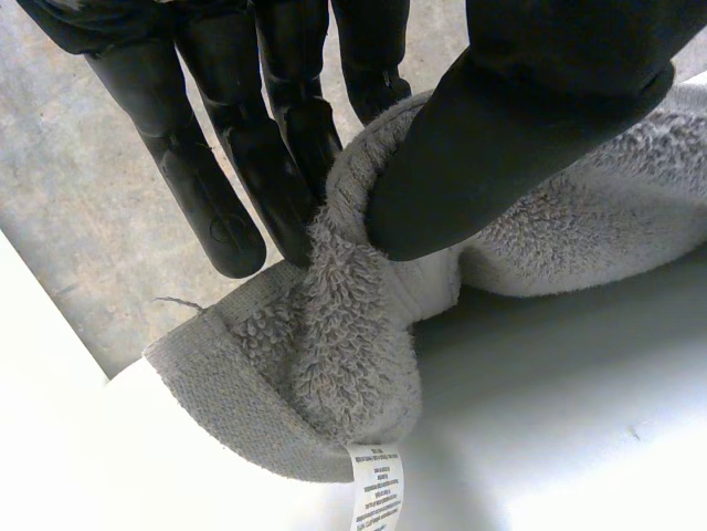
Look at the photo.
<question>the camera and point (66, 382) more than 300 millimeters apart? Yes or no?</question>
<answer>Yes</answer>
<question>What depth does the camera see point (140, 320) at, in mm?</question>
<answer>634 millimeters</answer>
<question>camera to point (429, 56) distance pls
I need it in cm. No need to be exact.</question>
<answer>65 centimeters</answer>
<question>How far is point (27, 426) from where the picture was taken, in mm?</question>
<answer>444 millimeters</answer>
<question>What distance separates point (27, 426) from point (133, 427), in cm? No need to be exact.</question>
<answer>10 centimeters</answer>
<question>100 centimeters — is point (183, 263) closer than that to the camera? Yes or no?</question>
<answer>Yes</answer>
